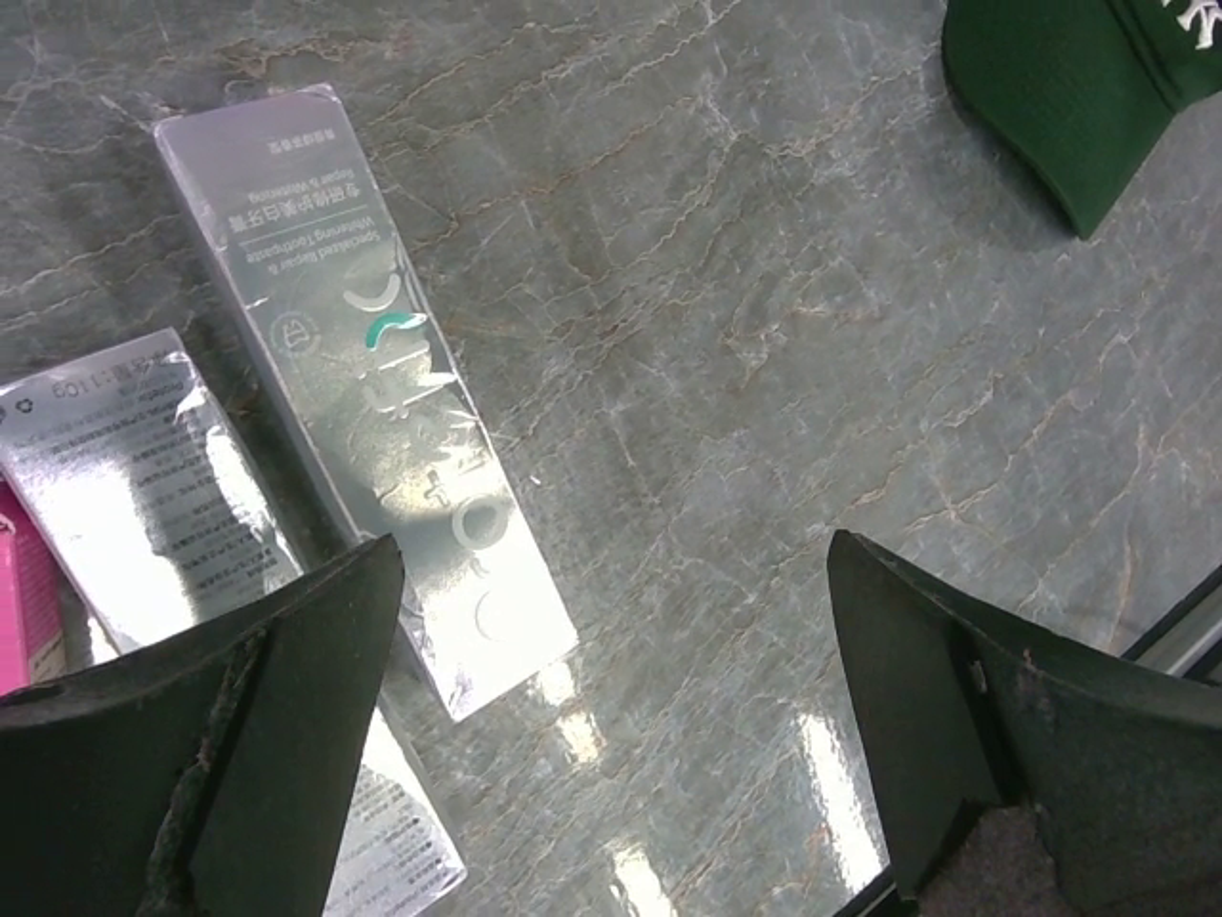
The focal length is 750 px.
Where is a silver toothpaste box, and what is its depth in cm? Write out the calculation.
Position in the image: (277, 190)
Edge pixels: (240, 105), (501, 694)
Size in the image = sqrt((501 - 240)**2 + (694 - 105)**2) = 644 px
Real size ~ 16.7 cm
Depth = focal length * real size / size in the image = 750 * 16.7 / 644 = 19.4 cm
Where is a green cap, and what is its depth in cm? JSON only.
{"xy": [1079, 81], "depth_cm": 33.4}
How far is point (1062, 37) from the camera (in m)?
0.33
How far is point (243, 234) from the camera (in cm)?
18.0
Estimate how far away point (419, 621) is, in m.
0.20
